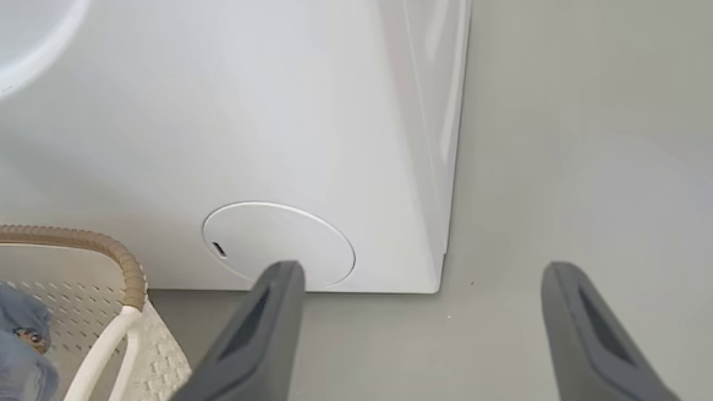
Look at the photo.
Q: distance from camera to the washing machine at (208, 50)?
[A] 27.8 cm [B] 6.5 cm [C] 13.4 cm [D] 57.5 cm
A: A
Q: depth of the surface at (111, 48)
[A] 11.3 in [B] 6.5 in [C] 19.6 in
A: A
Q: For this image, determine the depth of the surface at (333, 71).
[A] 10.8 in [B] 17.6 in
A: A
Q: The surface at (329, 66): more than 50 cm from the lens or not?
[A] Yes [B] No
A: B
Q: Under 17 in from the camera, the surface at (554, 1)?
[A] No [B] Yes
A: A
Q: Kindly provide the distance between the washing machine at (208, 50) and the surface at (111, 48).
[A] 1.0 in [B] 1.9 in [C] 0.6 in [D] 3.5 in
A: B
